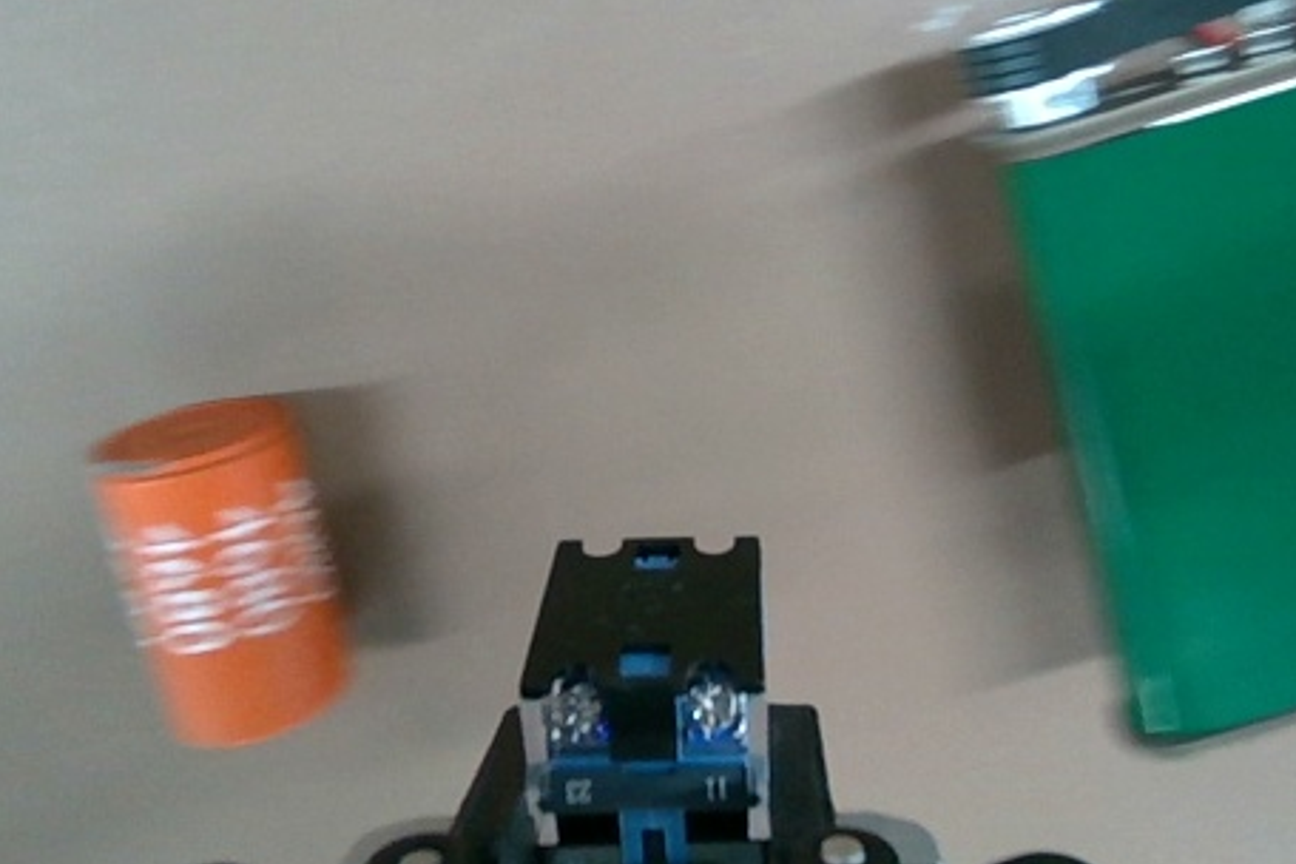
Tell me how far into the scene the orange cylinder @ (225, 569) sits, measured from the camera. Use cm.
26.9
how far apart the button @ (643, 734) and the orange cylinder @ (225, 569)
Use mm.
178
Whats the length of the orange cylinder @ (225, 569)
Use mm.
87
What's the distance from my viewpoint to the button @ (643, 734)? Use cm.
13.2
